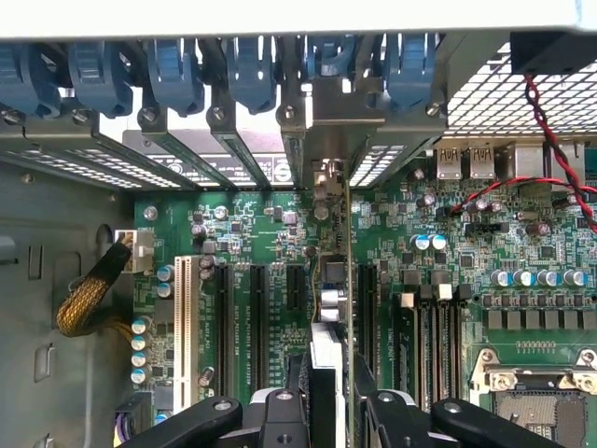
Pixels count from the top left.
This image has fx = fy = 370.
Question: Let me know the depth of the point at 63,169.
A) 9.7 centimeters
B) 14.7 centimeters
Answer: B

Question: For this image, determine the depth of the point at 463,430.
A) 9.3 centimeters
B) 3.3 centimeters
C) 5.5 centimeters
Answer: A

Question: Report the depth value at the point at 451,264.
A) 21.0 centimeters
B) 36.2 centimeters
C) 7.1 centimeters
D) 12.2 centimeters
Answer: A

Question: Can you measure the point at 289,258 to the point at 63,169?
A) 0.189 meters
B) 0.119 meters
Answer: B

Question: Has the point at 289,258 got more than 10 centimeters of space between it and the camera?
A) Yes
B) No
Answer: A

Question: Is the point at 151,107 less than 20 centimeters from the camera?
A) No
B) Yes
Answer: B

